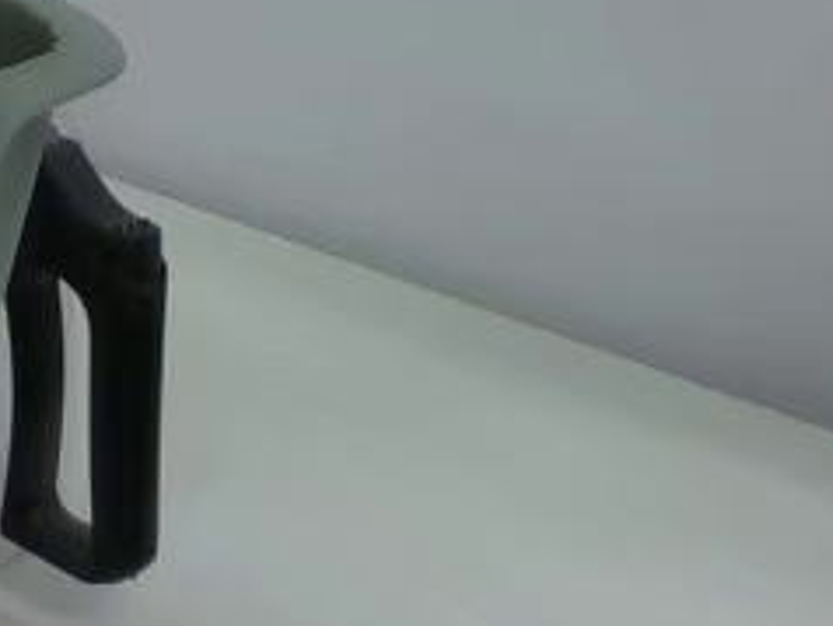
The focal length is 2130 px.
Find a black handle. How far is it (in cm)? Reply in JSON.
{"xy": [89, 246], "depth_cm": 50.3}
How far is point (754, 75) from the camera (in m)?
0.87
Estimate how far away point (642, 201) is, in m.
0.89
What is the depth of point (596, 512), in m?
0.72
